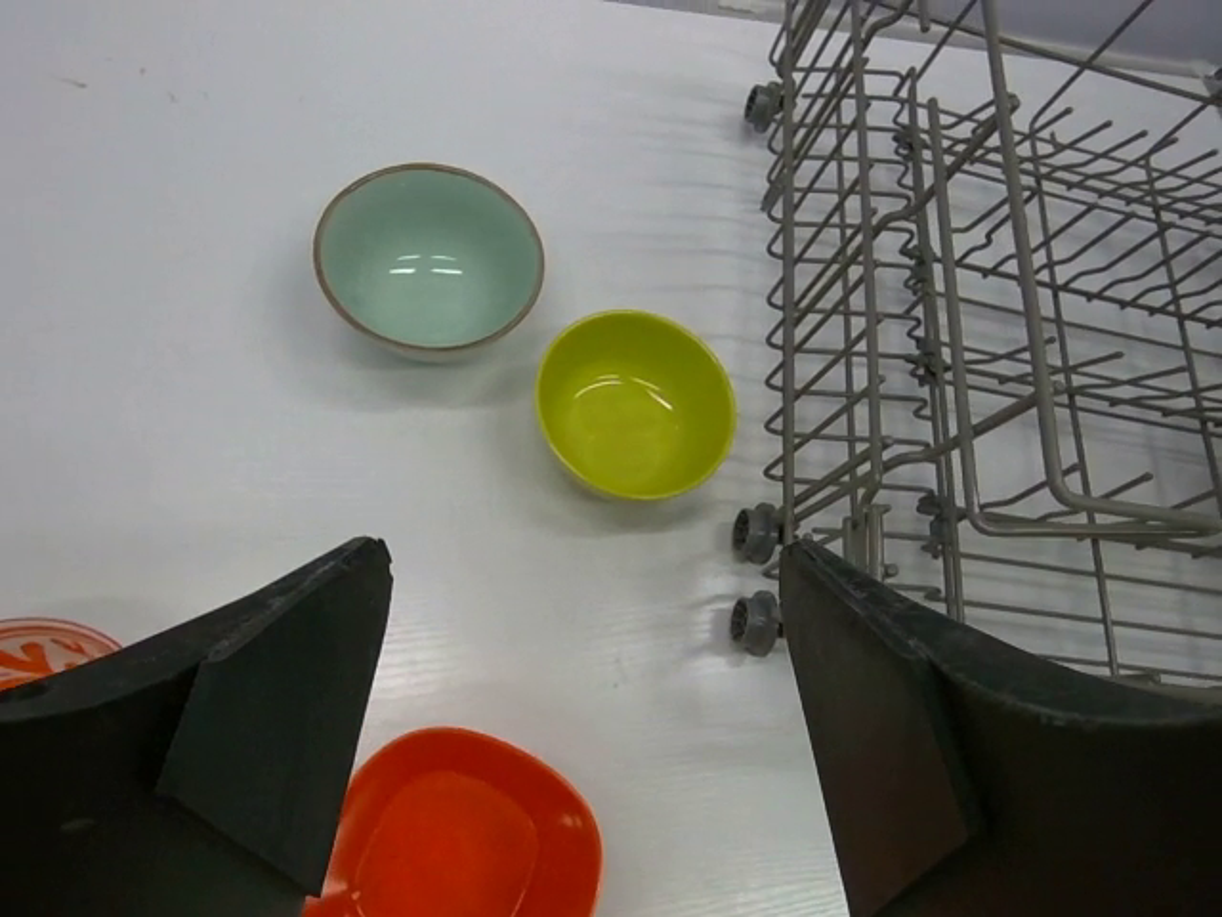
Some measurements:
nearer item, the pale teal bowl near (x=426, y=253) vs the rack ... the pale teal bowl
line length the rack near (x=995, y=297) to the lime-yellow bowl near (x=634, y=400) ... 12 in
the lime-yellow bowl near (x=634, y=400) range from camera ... 18 in
